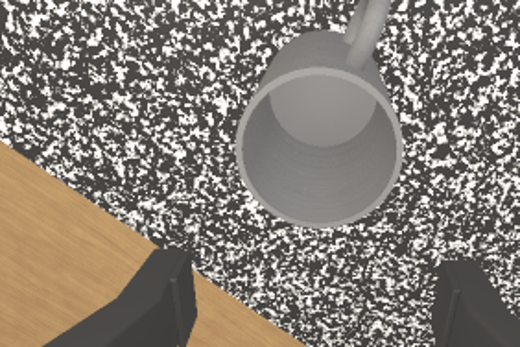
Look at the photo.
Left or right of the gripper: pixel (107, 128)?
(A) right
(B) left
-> (B) left
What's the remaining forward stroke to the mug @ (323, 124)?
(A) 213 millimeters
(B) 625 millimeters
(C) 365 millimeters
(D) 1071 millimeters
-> (A) 213 millimeters
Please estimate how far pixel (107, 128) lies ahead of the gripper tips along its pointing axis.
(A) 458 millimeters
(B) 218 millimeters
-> (B) 218 millimeters
